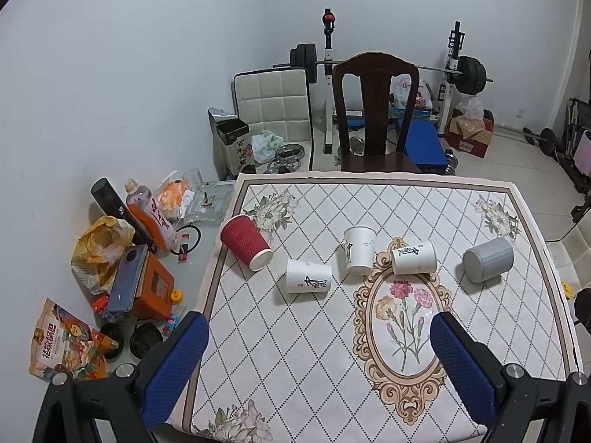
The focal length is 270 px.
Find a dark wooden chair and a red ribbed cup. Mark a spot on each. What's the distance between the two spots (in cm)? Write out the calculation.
Dark wooden chair: pixel (375, 108), depth ≈ 121.0 cm
Red ribbed cup: pixel (245, 241), depth ≈ 57.9 cm
Gap across the image ≈ 77.6 cm
Depth gap = 121.0 − 57.9 = 63.1 cm
Total distance = √(gap across the image² + depth gap²) = √(77.6² + 63.1²) = 100.0 cm
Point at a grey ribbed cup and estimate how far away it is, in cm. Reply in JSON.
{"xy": [488, 259], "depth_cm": 49.7}
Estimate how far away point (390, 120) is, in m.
2.02
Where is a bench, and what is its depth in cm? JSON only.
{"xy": [315, 397], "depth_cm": 43.2}
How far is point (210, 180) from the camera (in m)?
1.17
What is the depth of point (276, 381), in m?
0.45
